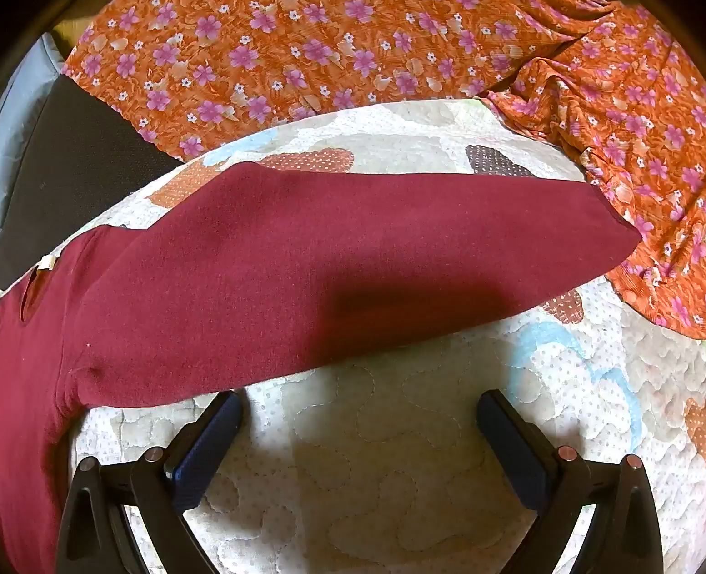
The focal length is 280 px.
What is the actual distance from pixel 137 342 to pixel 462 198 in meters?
0.190

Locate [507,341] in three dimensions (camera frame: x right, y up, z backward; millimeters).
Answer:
(70, -23, -111)

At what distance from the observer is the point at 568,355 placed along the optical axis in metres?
0.103

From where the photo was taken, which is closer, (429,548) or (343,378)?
(429,548)

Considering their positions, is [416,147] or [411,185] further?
[416,147]

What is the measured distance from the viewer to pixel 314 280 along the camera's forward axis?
0.397 feet

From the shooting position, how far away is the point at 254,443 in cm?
9.1

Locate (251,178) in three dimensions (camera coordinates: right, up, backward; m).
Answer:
(-0.056, 0.061, -0.141)

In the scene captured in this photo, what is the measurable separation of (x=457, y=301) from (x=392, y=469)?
76 mm

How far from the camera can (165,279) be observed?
11.7cm

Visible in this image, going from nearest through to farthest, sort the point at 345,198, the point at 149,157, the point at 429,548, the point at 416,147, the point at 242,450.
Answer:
the point at 429,548
the point at 242,450
the point at 345,198
the point at 416,147
the point at 149,157

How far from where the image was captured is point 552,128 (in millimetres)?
238

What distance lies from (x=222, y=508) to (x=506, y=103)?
0.468 meters

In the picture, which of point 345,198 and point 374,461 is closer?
point 374,461

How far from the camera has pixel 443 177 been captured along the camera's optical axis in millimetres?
165

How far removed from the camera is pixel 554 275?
12.7 cm

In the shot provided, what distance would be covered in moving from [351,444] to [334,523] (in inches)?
1.24

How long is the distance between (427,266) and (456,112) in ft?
0.950

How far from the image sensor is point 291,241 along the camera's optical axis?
131mm

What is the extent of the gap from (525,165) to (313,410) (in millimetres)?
259

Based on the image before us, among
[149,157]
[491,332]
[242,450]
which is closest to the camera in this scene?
[242,450]

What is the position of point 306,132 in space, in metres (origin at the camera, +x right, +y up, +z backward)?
(-0.048, 0.162, -0.257)

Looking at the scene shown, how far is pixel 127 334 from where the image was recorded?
0.339ft
